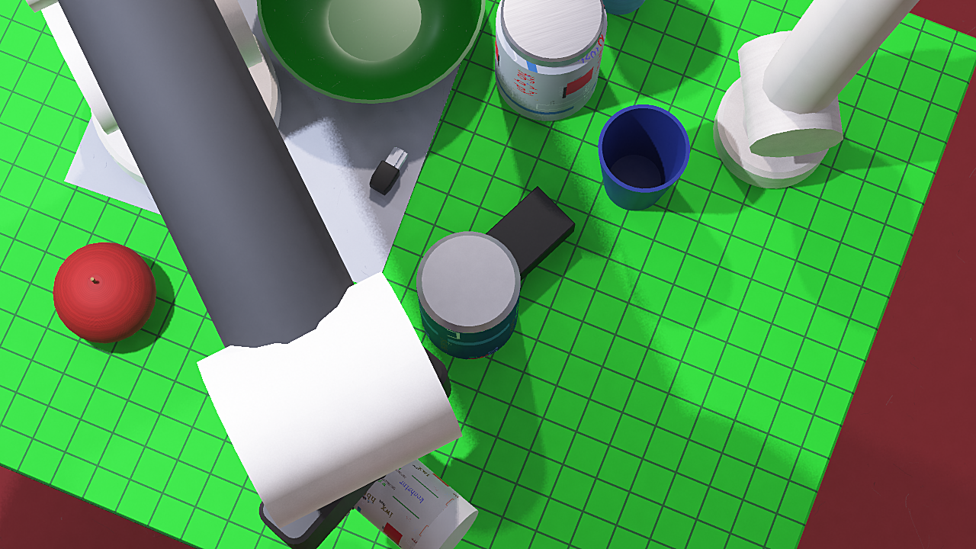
the jar near 548,55 depth (from camera) (centimetres): 129
distance from the cup near 641,155 to the spot at pixel 825,86 (centimetres): 21
sensor-to-spot at pixel 170,451 distance (centimetres): 136
greater camera distance (the cup near 641,155, the spot at pixel 300,361): cup near 641,155
3D dist the jar near 548,55 to the box near 533,230 (centimetres): 15
depth to the can near 468,294 (centimetres): 127
distance camera to the box near 533,230 (centimetres): 137
the spot at pixel 825,86 vs the spot at pixel 222,69 nearer camera: spot at pixel 222,69
